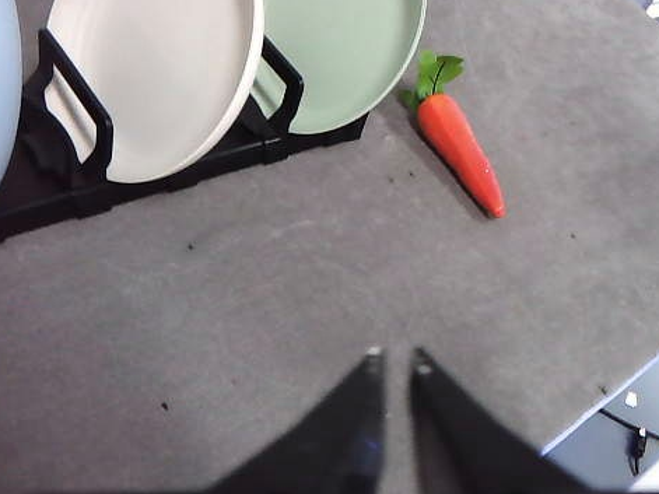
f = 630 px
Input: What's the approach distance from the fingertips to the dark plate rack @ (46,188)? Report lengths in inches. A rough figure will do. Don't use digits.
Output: twelve inches
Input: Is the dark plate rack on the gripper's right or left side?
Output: left
